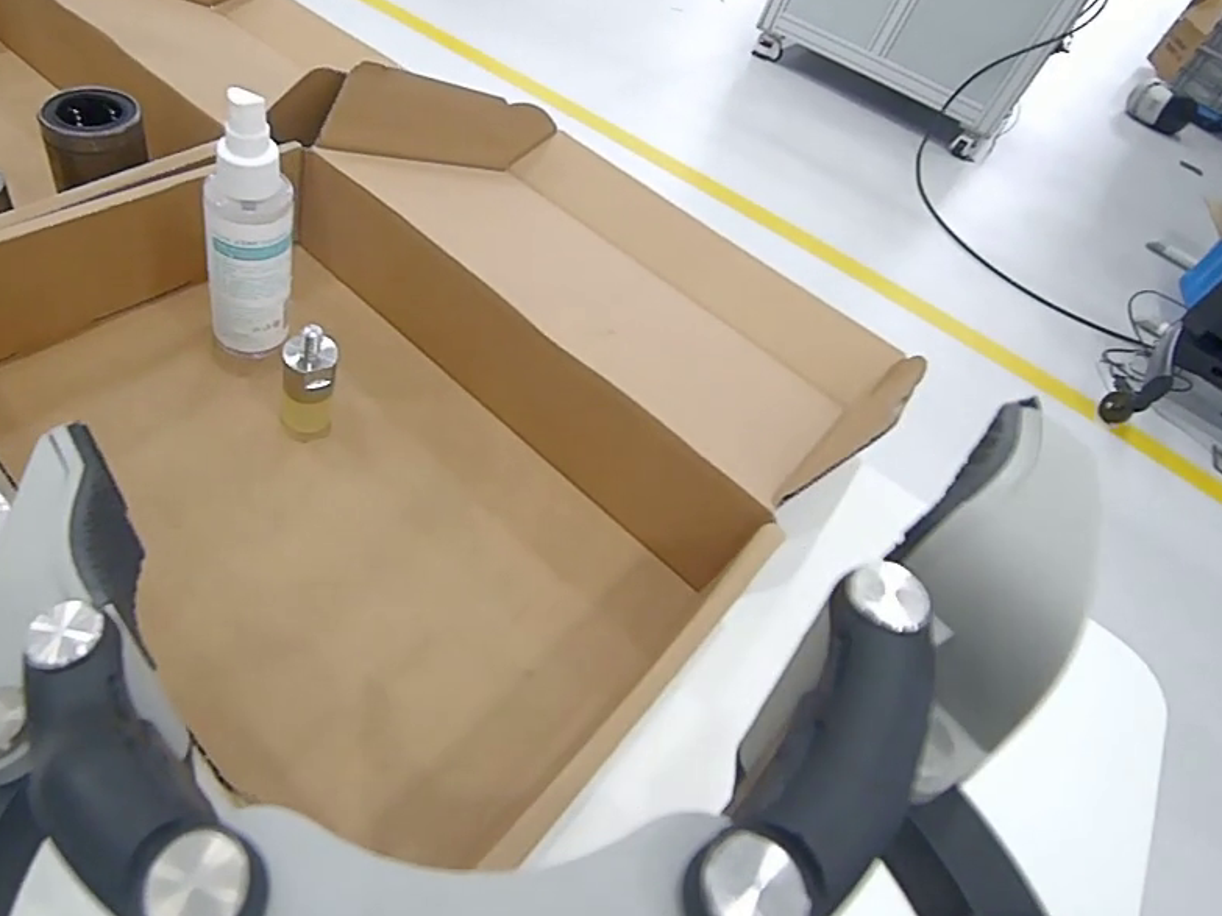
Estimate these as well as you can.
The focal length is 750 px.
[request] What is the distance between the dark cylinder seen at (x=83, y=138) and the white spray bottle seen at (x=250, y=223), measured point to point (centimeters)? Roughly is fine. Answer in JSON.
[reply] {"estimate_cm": 13}
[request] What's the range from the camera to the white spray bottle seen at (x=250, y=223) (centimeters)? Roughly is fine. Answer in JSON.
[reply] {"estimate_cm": 33}
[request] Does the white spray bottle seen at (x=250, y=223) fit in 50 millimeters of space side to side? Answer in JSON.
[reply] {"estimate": true}
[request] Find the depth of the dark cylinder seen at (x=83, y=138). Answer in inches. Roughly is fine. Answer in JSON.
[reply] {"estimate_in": 15}
